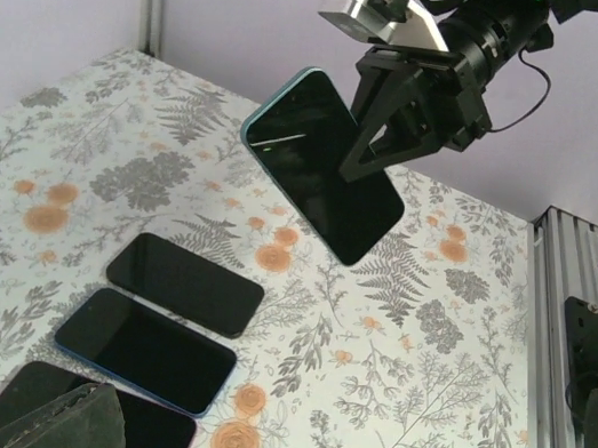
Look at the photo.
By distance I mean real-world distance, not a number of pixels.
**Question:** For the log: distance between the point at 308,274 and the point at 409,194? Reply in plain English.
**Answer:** The point at 308,274 and the point at 409,194 sit about 243 mm from each other.

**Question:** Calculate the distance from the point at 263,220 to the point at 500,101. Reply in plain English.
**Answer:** The vector from the point at 263,220 to the point at 500,101 has a length of 405 mm.

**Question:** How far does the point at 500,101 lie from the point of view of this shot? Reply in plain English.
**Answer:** The range from the camera to the point at 500,101 is 722 mm.

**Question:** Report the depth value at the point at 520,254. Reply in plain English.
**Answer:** The z-distance from the camera to the point at 520,254 is 686 mm.

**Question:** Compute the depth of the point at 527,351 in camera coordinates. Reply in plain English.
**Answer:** The estimated depth of the point at 527,351 from the camera is 558 mm.

